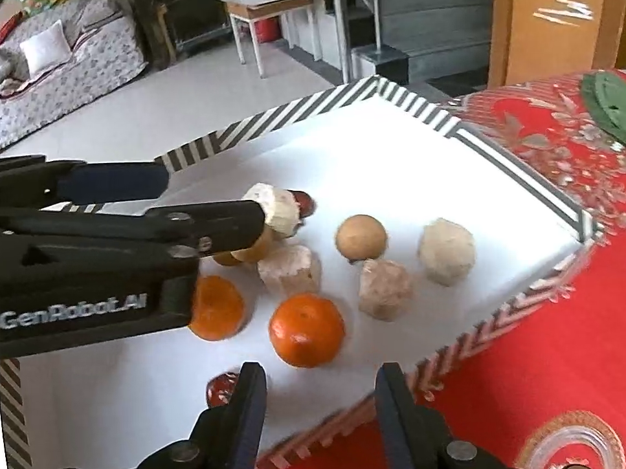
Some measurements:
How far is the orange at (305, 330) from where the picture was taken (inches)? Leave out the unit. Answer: 6.9
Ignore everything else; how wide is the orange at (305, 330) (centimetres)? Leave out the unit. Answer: 3.4
